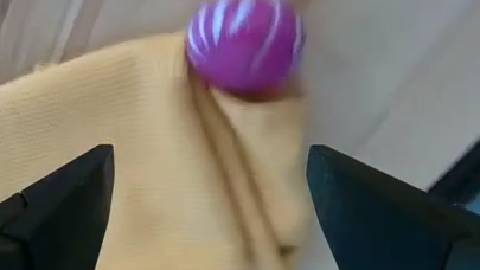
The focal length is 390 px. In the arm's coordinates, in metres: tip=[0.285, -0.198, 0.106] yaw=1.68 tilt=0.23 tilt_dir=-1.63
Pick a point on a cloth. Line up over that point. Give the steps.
Cloth: at (122, 166)
Going straight down, the gripper lands at: (244, 88)
Error right in the picture: about -0.070 m
Error up in the picture: about -0.056 m
Picture right, in the arm's axes = (cos(yaw), sin(yaw)) = (cos(1.68), sin(1.68)) = (-0.109, 0.994)
Picture up, in the arm's axes = (-sin(yaw), cos(yaw)) = (-0.994, -0.109)
Move = error right * picture right + error up * picture up = -0.070 * (-0.109, 0.994) + (-0.056) * (-0.994, -0.109) = (0.063, -0.063) m
Goal = tip + move = (0.285, -0.198) + (0.063, -0.063) = (0.348, -0.261) m
Length of the move = sqrt(0.063^2 + (-0.063)^2) = 0.089 m
Lined up before moving (within 0.02 m)? 0.089 >= 0.02, so no
